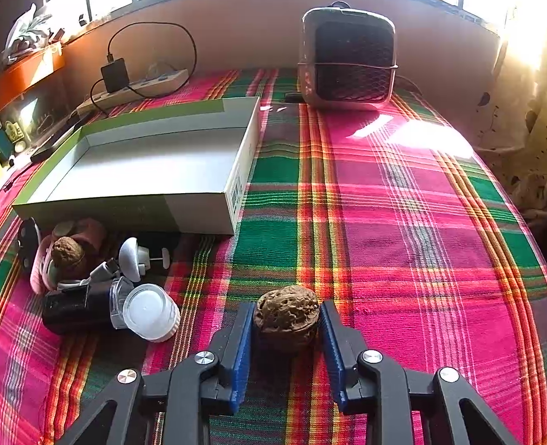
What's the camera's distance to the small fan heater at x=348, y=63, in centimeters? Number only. 24.2
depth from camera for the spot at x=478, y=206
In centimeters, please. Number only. 17.5
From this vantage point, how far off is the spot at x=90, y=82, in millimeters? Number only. 476
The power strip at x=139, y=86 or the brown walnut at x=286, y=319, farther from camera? power strip
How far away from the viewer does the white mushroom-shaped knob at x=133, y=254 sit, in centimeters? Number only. 12.7
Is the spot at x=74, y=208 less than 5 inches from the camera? No
